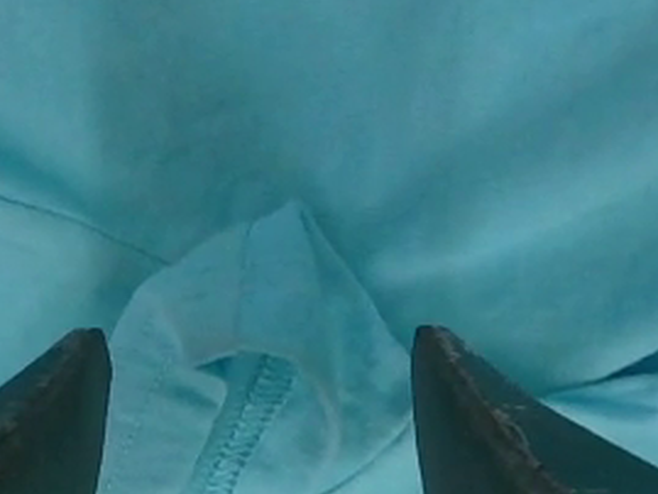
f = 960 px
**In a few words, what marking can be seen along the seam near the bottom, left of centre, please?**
A row of looped or zigzag stitches.

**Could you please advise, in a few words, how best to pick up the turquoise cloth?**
Gently pinch a raised fold.

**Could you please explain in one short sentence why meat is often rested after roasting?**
Resting helps the meat keep its juices when it is sliced.

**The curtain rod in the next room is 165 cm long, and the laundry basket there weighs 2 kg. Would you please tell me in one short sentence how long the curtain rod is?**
The curtain rod is 165 cm long.

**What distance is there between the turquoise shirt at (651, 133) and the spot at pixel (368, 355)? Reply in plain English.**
Roughly 6.1 centimeters in a straight line.

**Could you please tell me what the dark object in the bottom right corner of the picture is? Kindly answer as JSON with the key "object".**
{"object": "gripper finger"}

